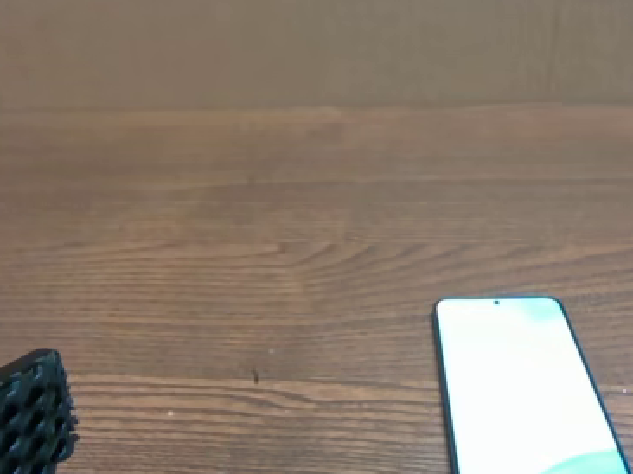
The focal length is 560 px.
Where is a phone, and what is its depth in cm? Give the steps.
Pixel: (531, 431)
Opposite edges: (445, 406), (595, 388)
Size in pixels = sqrt((595 - 445)**2 + (406 - 388)**2) = 151 px
True size ~ 7.6 cm
Distance from the camera = focal length * true size / size in pixels = 560 * 7.6 / 151 = 28.2 cm
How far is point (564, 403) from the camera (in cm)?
27.4
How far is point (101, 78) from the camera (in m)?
0.64
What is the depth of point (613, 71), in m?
0.59
